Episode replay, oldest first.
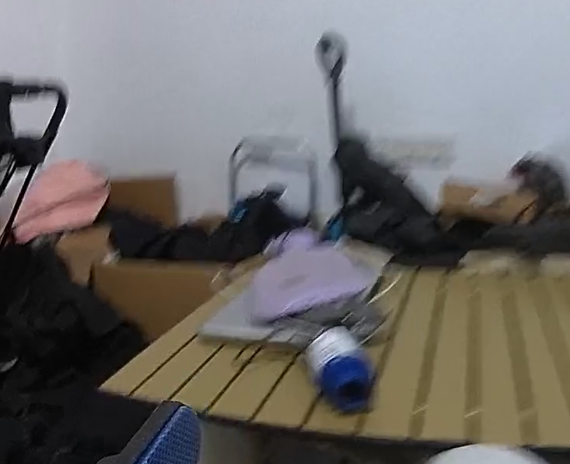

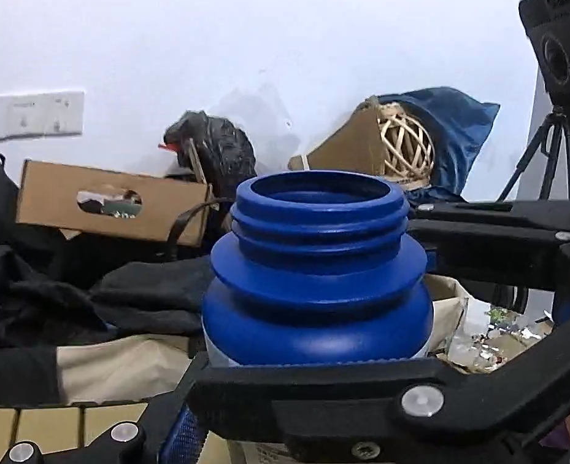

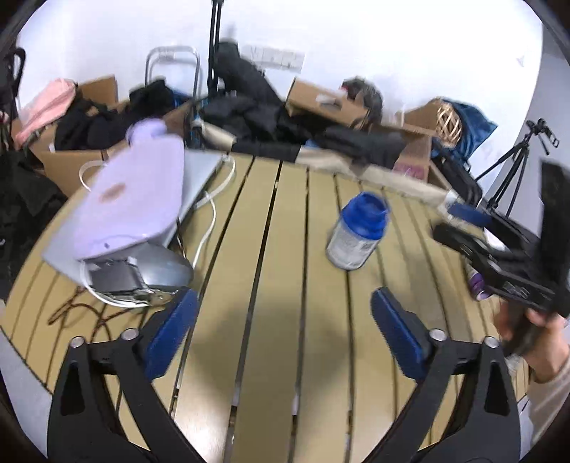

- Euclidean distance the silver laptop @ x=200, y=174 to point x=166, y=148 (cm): 7.4
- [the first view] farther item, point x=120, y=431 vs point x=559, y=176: point x=559, y=176
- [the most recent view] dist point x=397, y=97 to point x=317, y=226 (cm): 74.3
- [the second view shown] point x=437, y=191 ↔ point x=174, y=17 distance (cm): 65.9
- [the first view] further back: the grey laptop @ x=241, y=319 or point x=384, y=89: point x=384, y=89
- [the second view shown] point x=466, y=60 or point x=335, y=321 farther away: point x=466, y=60
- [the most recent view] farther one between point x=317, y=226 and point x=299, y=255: point x=317, y=226
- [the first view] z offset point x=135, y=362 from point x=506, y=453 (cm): 31.0
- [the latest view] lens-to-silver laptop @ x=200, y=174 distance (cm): 34.4
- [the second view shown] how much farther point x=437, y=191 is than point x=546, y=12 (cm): 68.8
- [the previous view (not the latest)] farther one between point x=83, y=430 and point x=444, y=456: point x=83, y=430
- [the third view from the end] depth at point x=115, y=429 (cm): 85.2
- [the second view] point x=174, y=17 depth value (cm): 64.0
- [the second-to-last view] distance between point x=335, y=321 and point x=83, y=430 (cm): 24.8
